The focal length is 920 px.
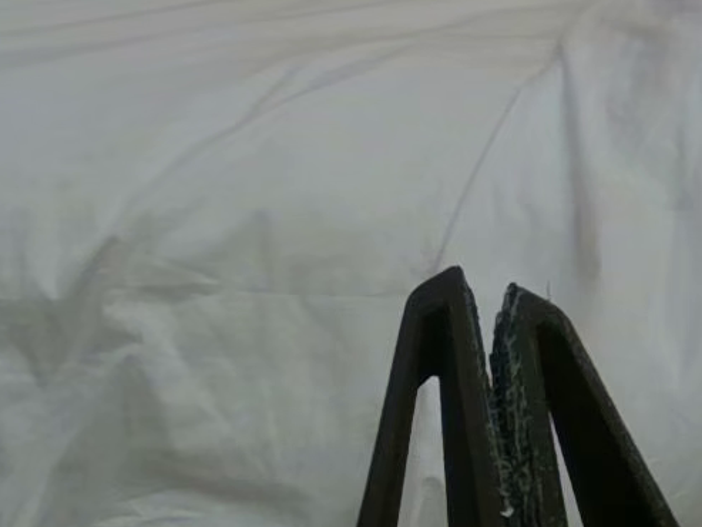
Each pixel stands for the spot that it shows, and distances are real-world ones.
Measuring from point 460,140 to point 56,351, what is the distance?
0.863 feet

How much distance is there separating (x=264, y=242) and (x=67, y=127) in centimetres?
15.1

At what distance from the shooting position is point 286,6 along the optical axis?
0.774 m

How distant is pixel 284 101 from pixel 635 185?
220 mm

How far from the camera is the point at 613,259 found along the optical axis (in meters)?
0.469

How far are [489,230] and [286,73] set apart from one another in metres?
0.188

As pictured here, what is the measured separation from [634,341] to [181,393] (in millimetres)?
251

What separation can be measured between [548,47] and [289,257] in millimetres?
252

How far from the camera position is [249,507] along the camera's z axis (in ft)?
1.700

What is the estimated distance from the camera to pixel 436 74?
0.597 metres

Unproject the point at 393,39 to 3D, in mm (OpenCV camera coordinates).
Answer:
(32, -159, 673)

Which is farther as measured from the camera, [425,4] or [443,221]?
[425,4]

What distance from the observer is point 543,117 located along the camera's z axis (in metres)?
0.550

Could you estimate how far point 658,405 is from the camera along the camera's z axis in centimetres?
43.5

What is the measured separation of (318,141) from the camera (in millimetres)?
552

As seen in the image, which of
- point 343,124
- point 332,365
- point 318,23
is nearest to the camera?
point 332,365

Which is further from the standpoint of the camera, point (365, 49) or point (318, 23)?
point (318, 23)

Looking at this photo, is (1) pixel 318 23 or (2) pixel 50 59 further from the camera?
(1) pixel 318 23

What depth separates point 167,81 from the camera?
2.025ft

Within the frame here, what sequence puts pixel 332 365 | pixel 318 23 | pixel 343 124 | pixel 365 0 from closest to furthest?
pixel 332 365, pixel 343 124, pixel 318 23, pixel 365 0

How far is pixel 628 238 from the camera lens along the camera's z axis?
18.73 inches

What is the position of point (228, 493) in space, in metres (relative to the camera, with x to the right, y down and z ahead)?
(-0.069, 0.131, 0.521)

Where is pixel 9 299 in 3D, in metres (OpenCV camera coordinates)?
(-0.192, 0.022, 0.538)
